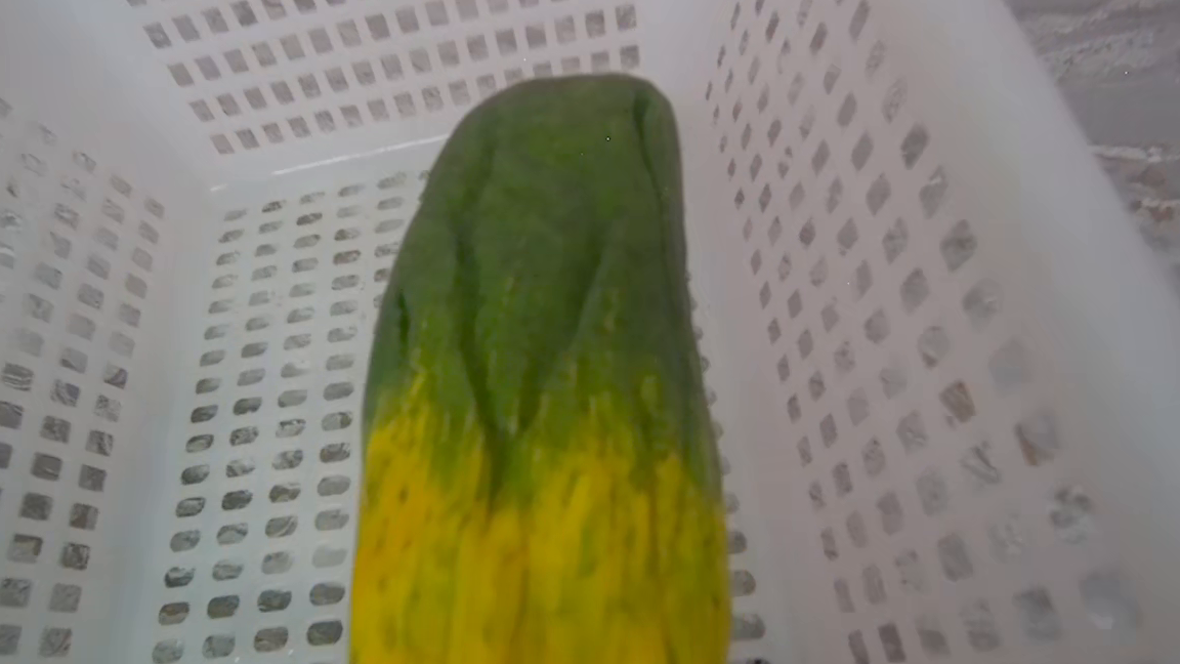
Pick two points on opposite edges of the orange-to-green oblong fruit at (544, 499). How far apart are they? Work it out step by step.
Real size ~ 4.1 cm
Edge pixels: (361, 499), (722, 499)
Size in pixels = 722 - 361 = 361 px
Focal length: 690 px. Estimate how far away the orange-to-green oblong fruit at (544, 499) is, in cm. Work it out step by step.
Distance = focal length * real size / size in pixels = 690 * 4.1 / 361 = 7.8 cm
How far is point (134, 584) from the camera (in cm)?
20.9
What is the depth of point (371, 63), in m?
0.24
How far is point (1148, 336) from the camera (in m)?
0.09
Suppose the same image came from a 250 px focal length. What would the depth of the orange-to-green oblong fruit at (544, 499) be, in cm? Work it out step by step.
Distance = focal length * real size / size in pixels = 250 * 4.1 / 361 = 2.8 cm
